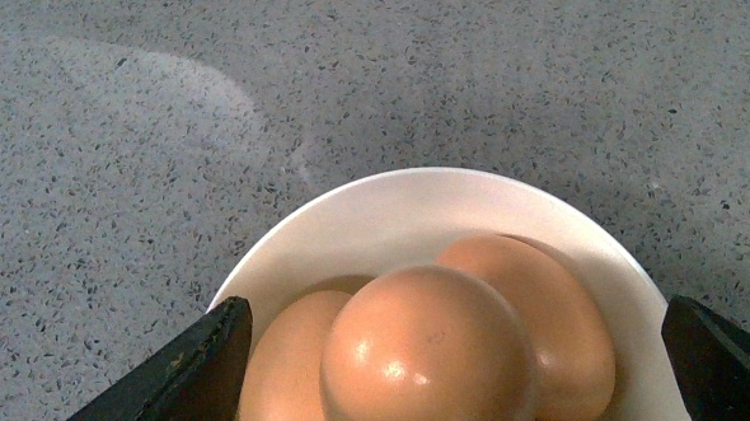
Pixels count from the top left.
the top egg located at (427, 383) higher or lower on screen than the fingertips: lower
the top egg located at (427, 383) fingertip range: 2.4 cm
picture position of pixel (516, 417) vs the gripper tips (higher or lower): lower
